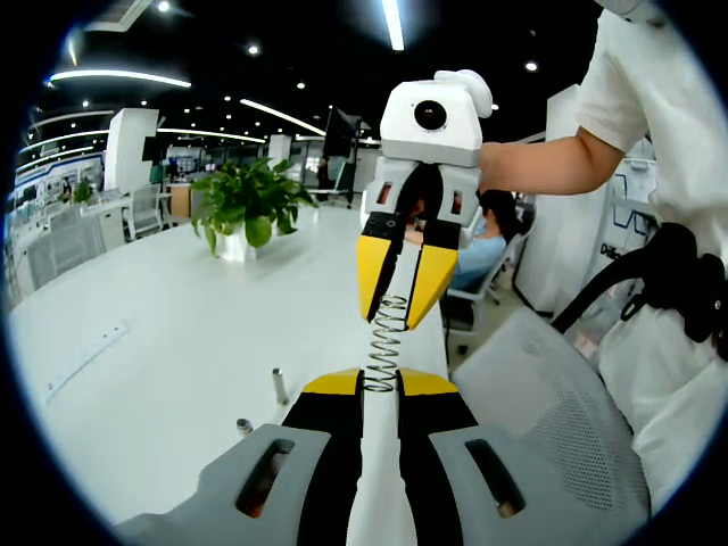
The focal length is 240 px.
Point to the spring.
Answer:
(385, 338)

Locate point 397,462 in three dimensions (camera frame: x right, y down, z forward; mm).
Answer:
(26, 216, 202)

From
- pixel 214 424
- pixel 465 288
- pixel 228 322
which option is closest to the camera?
pixel 214 424

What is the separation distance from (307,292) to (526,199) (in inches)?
105.81

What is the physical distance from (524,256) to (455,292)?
233.0 cm

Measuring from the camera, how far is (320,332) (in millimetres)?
410

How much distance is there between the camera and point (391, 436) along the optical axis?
0.237m

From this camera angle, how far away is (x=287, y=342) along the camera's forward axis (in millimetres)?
366

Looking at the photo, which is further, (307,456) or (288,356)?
(288,356)

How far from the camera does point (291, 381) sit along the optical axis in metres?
0.294

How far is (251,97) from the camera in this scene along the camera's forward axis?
3.769 metres

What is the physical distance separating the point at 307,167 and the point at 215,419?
20.273 feet

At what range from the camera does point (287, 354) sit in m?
0.342

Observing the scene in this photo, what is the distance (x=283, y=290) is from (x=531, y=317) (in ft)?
1.609

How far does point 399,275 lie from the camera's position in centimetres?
70.0

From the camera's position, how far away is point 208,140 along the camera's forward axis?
15.304 feet

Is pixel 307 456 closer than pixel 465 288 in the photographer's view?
Yes

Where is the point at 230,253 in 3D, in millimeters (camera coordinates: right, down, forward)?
(-418, -41, 612)
